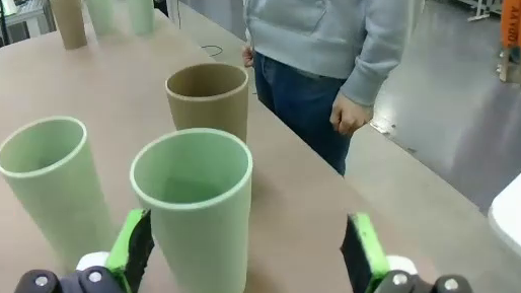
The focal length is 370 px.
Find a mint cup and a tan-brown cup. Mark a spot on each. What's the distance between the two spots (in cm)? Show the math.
Mint cup: pixel (191, 175), depth ≈ 30.7 cm
Tan-brown cup: pixel (198, 101), depth ≈ 34.1 cm
Offset across the image ≈ 6.3 cm
Depth offset = 34.1 - 30.7 = 3.4 cm
Distance = sqrt(offset across the image^2 + depth offset^2) = sqrt(6.3^2 + 3.4^2) = 7.2 cm
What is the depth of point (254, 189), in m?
0.46
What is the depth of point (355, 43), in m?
0.68
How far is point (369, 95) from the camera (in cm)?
69.8
